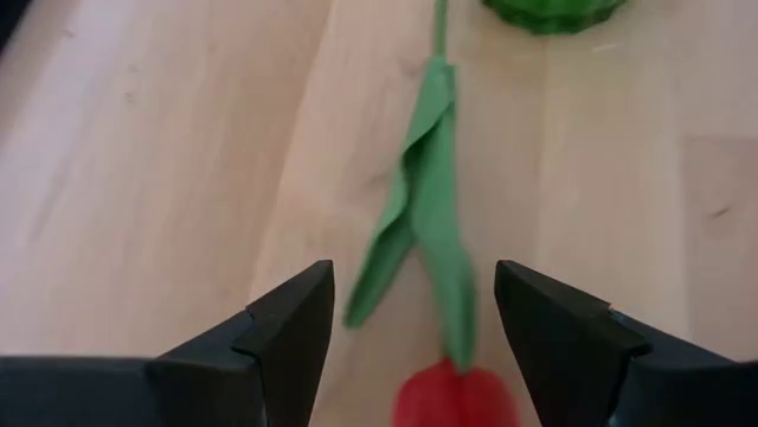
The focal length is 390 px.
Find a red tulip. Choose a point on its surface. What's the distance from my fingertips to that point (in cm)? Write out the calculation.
Where the fingertips would meet: pixel (417, 284), depth ≈ 11.0 cm
Red tulip: pixel (445, 397), depth ≈ 10.2 cm
Forward = object depth − fingertip depth = 10.2 − 11.0 = -0.8 cm
Right of the fingertips ≈ 0.7 cm
Down from the fingertips ≈ 2.9 cm
Distance = √(forward² + right² + down²) = √((-0.8)² + 0.7² + 2.9²) = 3.1 cm
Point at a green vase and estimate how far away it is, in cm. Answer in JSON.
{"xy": [548, 17], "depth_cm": 14.3}
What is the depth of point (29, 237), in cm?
14.9
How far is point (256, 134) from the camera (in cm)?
14.9
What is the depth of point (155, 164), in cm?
15.1
